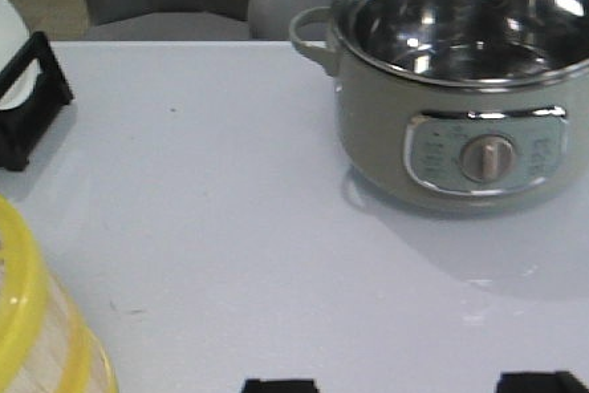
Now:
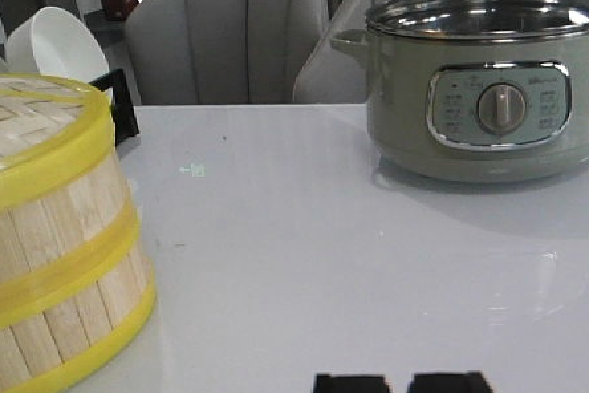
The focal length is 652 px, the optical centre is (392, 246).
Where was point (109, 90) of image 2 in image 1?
[34, 64]
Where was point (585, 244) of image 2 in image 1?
[569, 320]
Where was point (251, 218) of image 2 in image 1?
[213, 260]
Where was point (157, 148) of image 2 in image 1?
[97, 127]
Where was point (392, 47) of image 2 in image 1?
[363, 74]
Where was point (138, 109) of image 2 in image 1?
[71, 53]
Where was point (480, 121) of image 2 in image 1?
[464, 171]
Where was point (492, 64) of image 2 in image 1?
[480, 114]
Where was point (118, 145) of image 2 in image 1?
[54, 119]
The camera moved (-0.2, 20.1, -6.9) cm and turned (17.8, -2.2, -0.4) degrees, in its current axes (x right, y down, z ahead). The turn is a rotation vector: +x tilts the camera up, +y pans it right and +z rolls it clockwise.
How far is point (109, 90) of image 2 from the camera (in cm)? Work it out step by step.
Same point in image 1: (34, 64)
Lens distortion: small
Corrected for the turn = (34, 64) rotated by (-17.8, 2.2, 0.4) degrees = (79, 270)
Shift in y = 270 - 90 = 180 px
Pixels from centre = 270 - 246 = 24 px
Depth = (focal length * move down - pixels from centre * move ahead) / shift = (652 * 20.1 - 24 * (-6.9)) / 180 = (13105.2 - (-165.6)) / 180 = 13270.8 / 180 = 73.7 cm
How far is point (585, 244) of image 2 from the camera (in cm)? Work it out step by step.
Same point in image 1: (569, 320)
Lens distortion: small
Corrected for the turn = (569, 320) rotated by (-17.8, 2.2, 0.4) degrees = (613, 544)
Shift in y = 544 - 244 = 300 px
Pixels from centre = 544 - 246 = 298 px
Depth = (focal length * move down - pixels from centre * move ahead) / shift = (652 * 20.1 - 298 * (-6.9)) / 300 = (13105.2 - (-2056.2)) / 300 = 15161.4 / 300 = 50.5 cm
